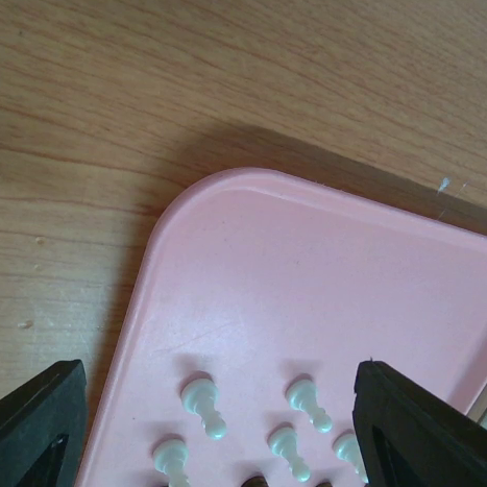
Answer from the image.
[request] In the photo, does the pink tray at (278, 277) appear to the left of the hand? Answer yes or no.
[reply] no
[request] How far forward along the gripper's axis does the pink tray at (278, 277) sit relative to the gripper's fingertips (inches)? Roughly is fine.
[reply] around 3 in
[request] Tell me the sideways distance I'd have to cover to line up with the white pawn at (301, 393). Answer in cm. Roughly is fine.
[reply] right: 4 cm
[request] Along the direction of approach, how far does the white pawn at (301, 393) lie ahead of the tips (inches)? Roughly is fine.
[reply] around 3 in
